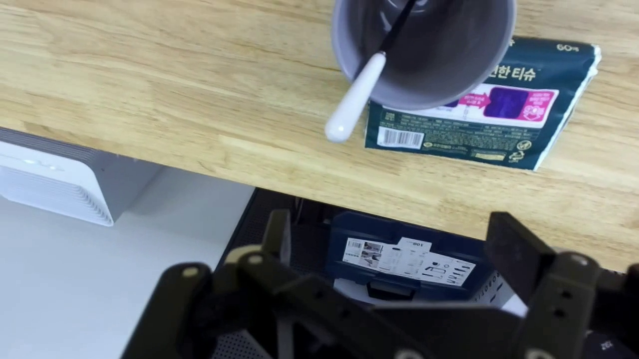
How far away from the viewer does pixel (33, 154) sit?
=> Approx. 0.842 m
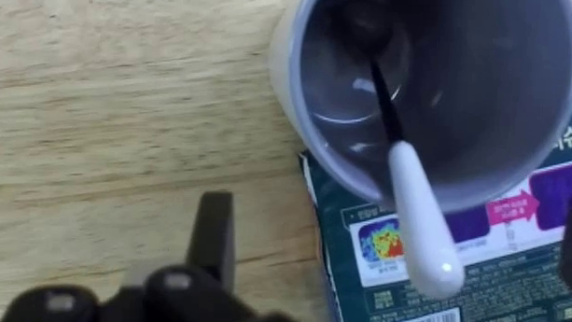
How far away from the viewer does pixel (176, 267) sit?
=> Approx. 0.121 m
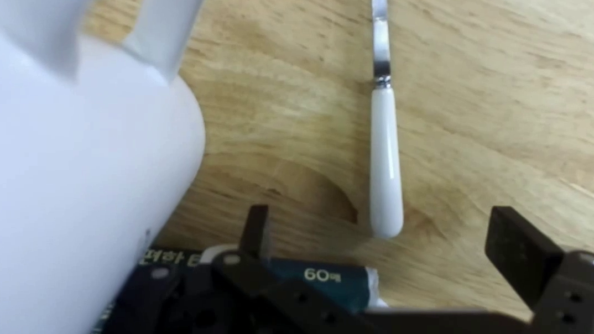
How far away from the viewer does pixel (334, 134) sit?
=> Approx. 0.164 m
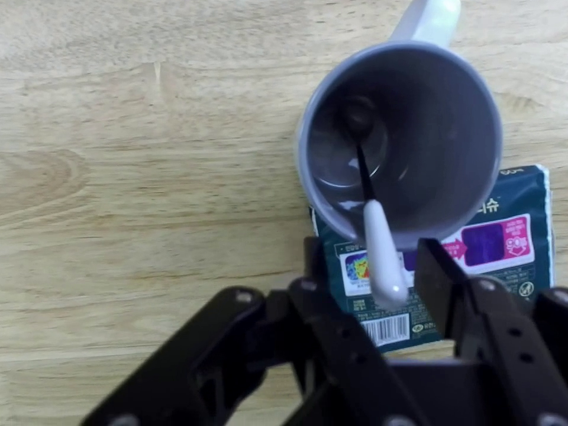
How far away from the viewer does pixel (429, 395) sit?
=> Approx. 0.086 m
